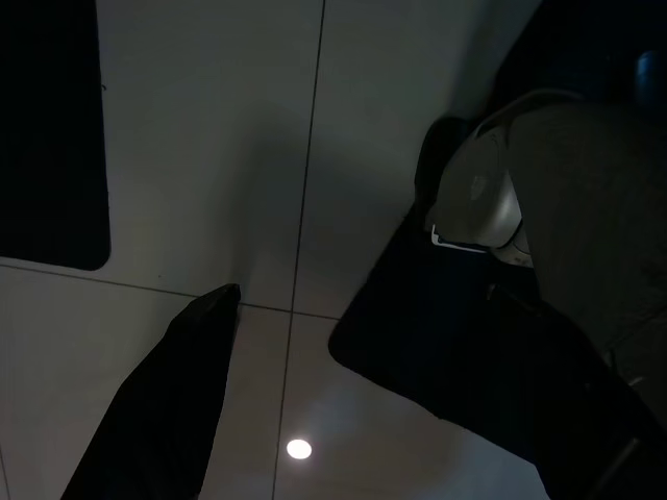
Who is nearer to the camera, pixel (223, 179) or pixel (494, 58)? Pixel (494, 58)
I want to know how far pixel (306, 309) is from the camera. About 69 cm
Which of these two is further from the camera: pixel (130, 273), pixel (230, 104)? Pixel (130, 273)
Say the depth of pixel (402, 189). About 61 cm
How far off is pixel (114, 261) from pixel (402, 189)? About 48 cm
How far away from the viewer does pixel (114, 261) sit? About 69 cm
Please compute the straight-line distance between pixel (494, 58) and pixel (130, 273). About 63 cm
